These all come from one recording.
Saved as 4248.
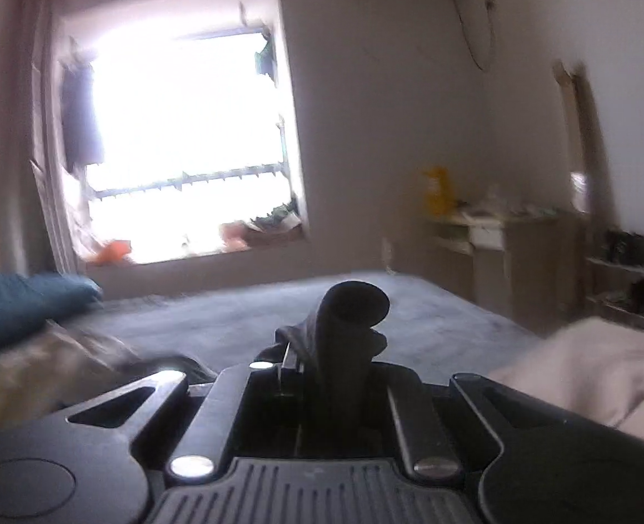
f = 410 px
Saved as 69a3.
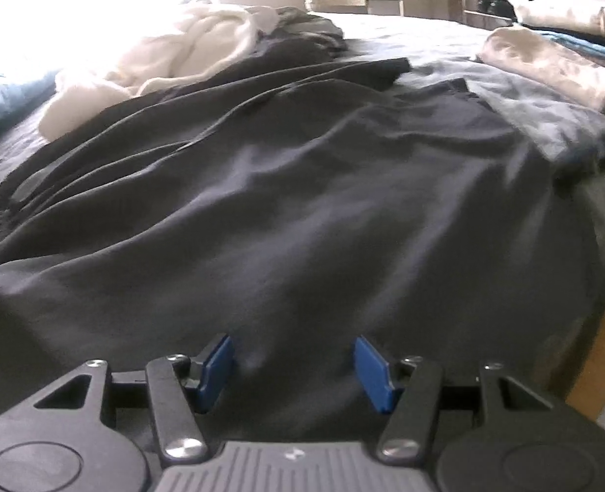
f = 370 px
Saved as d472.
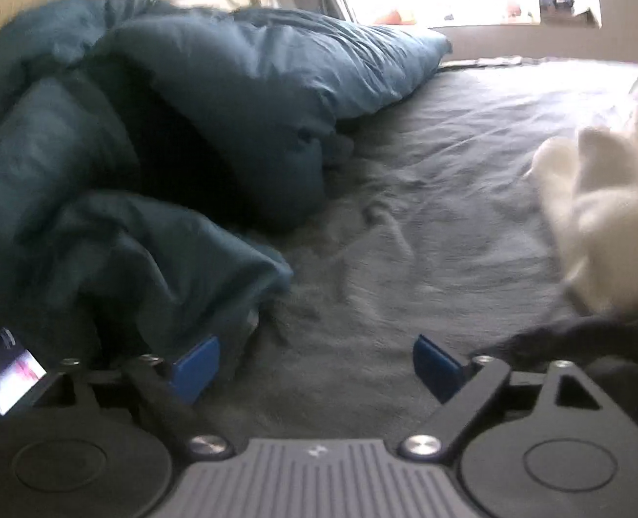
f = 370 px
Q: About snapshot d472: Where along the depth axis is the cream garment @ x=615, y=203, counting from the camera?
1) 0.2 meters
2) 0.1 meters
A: 1
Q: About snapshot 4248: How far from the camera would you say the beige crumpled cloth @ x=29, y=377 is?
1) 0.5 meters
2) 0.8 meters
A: 1
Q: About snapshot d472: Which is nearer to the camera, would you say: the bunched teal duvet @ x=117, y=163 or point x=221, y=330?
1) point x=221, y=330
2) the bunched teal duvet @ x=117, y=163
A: 1
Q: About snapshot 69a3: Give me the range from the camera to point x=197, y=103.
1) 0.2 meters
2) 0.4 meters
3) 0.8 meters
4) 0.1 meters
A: 2
